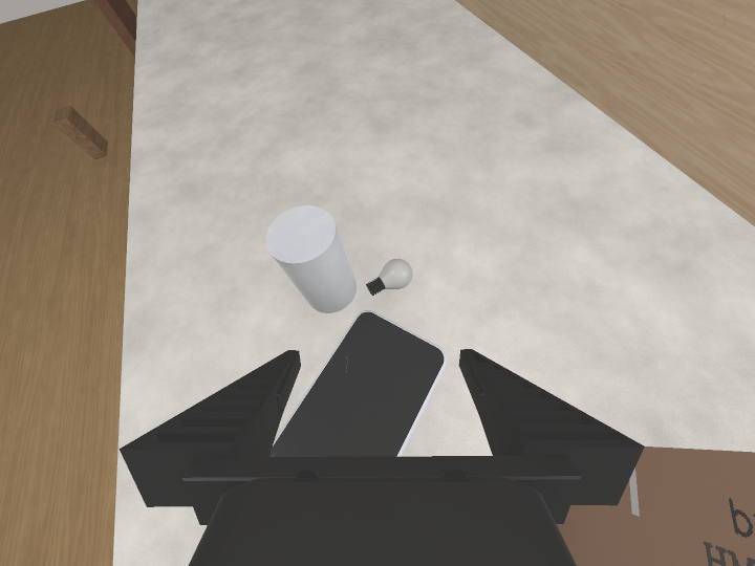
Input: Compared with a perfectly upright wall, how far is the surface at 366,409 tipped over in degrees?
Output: 90
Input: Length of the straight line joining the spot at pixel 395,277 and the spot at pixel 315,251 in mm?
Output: 76
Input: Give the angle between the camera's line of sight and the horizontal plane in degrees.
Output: 62
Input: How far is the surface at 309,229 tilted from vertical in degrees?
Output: 90
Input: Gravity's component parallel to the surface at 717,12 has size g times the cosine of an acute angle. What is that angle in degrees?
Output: 0
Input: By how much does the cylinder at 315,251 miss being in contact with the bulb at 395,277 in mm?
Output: 10
